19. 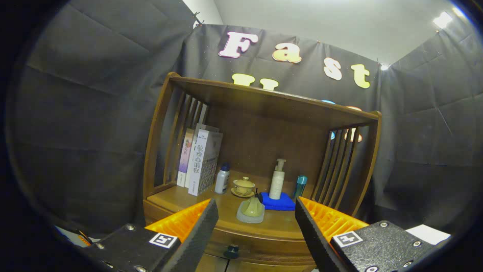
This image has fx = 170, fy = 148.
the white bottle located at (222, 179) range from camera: 56.4 centimeters.
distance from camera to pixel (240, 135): 70.8 centimeters.
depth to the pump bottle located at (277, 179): 59.0 centimeters.
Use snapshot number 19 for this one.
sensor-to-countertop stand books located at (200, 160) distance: 50.1 centimeters.
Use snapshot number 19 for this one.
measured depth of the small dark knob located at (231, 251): 32.0 centimeters.
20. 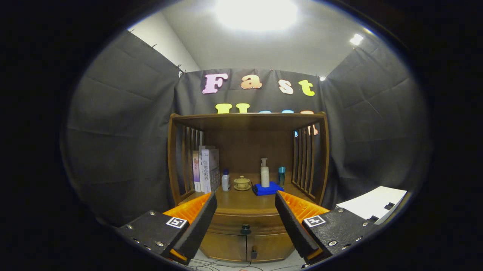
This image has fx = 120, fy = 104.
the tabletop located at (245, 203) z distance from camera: 44.4 centimeters.
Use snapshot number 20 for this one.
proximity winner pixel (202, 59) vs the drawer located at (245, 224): The drawer located at (245, 224).
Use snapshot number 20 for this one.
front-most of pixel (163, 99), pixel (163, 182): Pixel (163, 182).
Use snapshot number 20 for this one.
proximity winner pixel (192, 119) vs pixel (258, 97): Pixel (192, 119).
